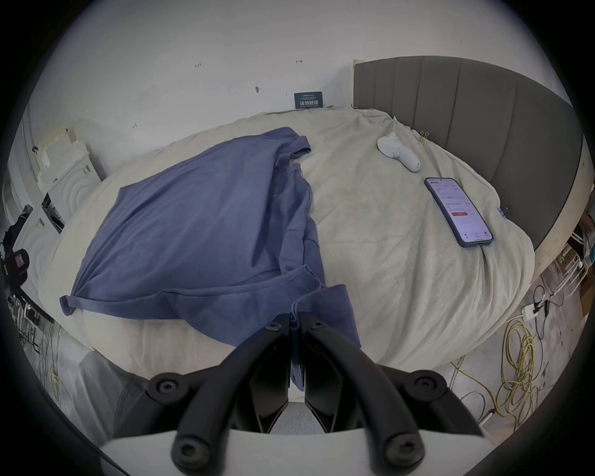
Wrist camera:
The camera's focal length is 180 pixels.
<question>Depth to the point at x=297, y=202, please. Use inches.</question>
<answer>I'd estimate 9.5 inches.</answer>
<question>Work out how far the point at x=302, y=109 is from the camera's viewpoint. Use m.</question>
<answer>Close to 0.933 meters.</answer>
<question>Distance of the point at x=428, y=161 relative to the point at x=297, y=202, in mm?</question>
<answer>About 332 millimeters, straight-line.</answer>
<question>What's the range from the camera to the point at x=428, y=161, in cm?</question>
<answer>30.7 centimeters or so.</answer>
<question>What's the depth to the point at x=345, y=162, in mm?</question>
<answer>Its depth is about 324 millimeters.</answer>
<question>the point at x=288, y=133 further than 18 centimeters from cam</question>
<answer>Yes</answer>
